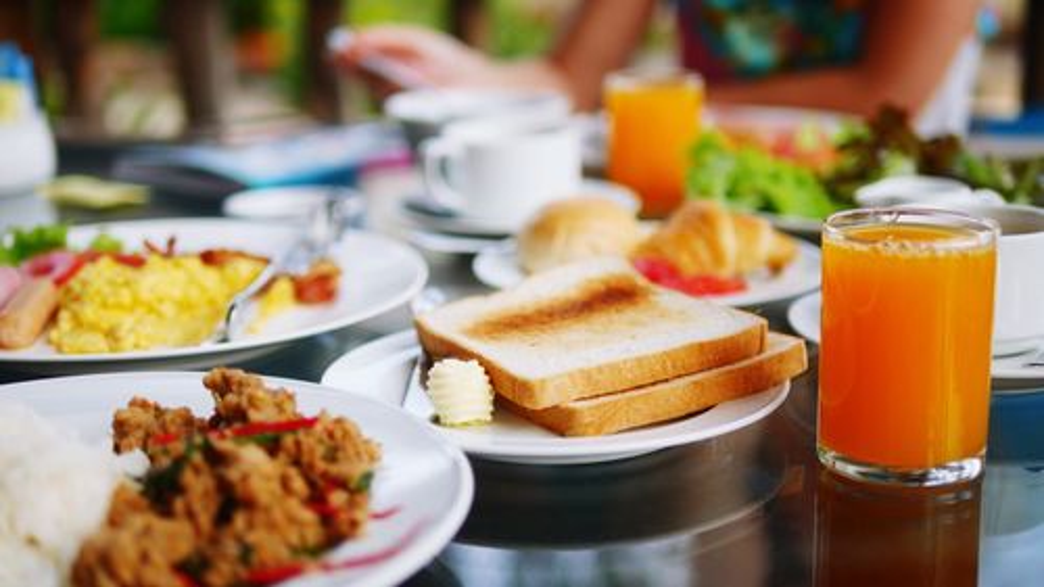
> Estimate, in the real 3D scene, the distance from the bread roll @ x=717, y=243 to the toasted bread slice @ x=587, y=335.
20 centimetres
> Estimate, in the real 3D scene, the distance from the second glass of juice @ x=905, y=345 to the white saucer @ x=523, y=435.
15 centimetres
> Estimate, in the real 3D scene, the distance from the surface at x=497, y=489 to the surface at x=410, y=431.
5 centimetres
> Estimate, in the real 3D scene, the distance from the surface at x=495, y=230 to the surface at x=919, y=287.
45 centimetres
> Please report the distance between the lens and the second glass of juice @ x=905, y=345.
71 centimetres
